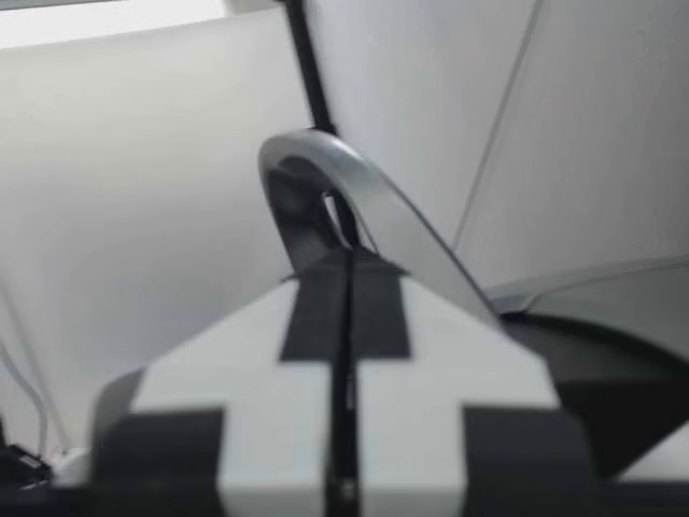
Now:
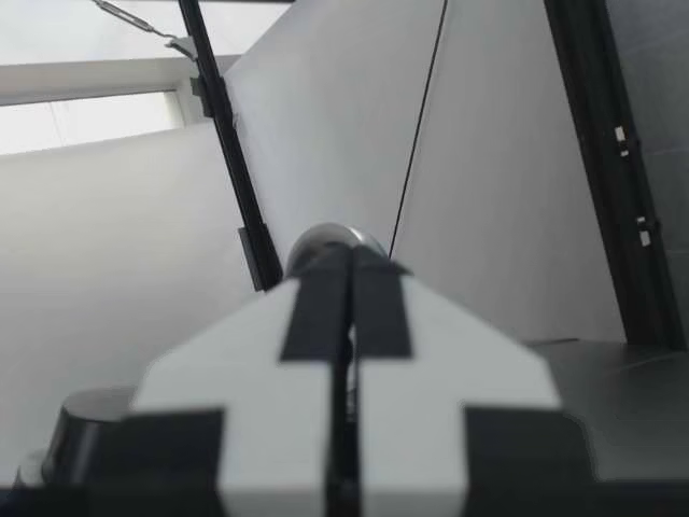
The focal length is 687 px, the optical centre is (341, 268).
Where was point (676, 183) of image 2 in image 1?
out of view
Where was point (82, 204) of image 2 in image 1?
[139, 97]
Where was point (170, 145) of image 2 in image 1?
[234, 33]
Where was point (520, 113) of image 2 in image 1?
out of view
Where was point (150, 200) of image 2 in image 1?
[211, 95]
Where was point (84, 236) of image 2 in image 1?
[142, 133]
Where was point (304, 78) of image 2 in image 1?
out of view
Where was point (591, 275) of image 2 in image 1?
out of view
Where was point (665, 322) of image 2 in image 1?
out of view
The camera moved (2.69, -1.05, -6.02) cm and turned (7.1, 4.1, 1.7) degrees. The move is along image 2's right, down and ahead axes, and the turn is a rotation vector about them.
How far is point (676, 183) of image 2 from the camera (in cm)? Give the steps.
Match in image 1: out of view, so can't triangulate
Depth by eye ≈ 31.9 cm
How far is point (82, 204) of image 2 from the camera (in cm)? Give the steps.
Match in image 1: (139, 97)
Lens distortion: small
Corrected for the turn = (139, 97) rotated by (-7.1, -4.1, -1.7) degrees = (86, 189)
Shift in y = 189 − 204 = -15 px
Pixels from centre = 189 − 268 = -79 px
Depth = (focal length × move down − pixels from centre × move ahead) / shift = (687 × (-1.05) − (-79) × (-6.02)) / (-15) = (-721.35 − 475.58) / (-15) = -1196.93 / (-15) = 79.8 cm
